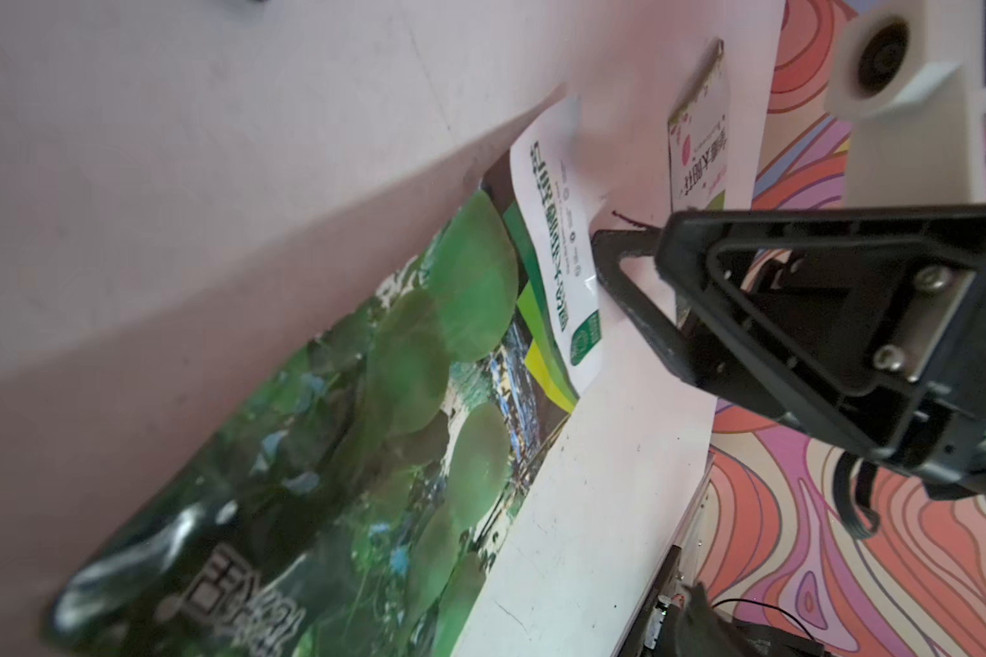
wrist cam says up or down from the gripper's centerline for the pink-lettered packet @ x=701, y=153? Up.
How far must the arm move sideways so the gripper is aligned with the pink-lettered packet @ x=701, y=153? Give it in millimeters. Right by 148 mm.
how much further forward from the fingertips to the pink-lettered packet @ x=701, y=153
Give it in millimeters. 247 mm.
